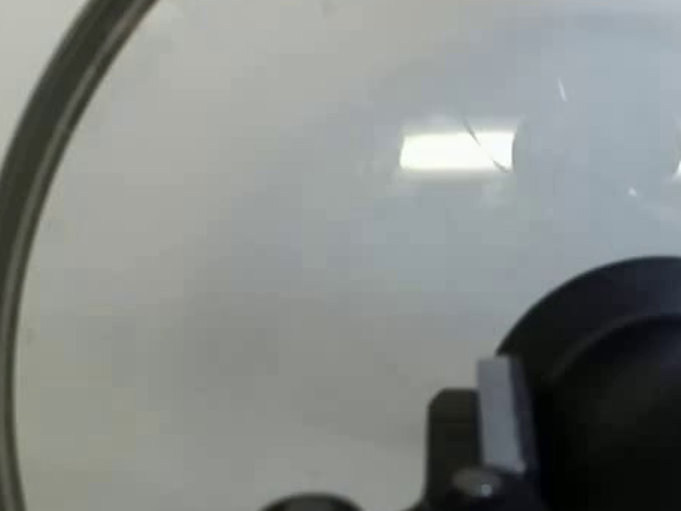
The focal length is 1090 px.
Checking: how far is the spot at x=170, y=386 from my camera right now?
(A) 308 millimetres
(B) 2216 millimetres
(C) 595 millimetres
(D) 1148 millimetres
(A) 308 millimetres
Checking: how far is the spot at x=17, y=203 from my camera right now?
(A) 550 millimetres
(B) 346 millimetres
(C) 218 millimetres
(C) 218 millimetres
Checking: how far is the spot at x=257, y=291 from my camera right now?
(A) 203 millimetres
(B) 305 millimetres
(B) 305 millimetres
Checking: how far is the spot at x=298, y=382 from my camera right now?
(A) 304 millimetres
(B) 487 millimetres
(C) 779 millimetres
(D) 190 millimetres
(A) 304 millimetres
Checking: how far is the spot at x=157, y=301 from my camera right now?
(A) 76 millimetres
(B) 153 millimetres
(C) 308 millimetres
(C) 308 millimetres
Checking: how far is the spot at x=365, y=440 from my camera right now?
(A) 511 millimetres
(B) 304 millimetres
(B) 304 millimetres
